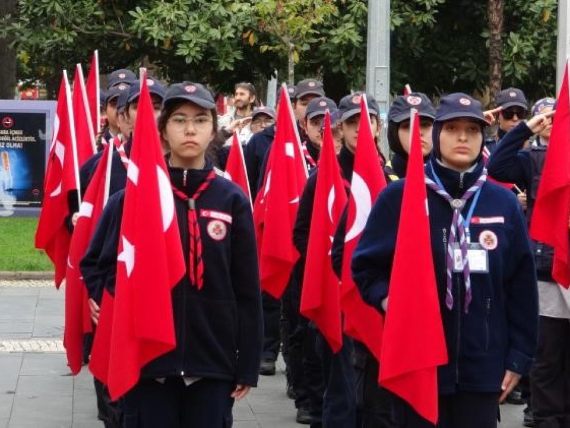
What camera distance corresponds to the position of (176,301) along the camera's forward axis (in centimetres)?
574

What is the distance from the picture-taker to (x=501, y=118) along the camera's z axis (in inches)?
404

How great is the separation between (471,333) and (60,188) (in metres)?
4.38

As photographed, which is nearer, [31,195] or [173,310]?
[173,310]

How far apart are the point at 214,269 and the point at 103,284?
76 centimetres

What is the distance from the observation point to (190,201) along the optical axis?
5.81m

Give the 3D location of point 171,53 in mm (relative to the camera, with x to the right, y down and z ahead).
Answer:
(-1661, -2359, 21516)

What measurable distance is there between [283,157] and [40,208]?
1543cm

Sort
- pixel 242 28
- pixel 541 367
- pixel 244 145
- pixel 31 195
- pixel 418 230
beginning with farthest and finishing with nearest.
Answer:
1. pixel 31 195
2. pixel 242 28
3. pixel 244 145
4. pixel 541 367
5. pixel 418 230

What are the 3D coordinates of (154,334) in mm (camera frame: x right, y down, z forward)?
(-493, 455, 5540)

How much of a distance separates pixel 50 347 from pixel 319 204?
4.57 m

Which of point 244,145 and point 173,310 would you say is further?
point 244,145

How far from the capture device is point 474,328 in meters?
5.64

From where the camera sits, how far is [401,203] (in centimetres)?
590

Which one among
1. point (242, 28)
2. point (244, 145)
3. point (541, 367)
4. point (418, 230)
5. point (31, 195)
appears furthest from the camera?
point (31, 195)

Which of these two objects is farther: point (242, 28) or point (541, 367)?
point (242, 28)

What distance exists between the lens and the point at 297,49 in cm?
1980

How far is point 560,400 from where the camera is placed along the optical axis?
8.46 m

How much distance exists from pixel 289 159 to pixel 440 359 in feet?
15.6

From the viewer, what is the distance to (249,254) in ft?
19.1

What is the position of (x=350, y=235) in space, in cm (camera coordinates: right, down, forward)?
(33, 11, 740)

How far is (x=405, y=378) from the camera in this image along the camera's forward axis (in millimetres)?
5657

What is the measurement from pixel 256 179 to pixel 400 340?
6649 millimetres
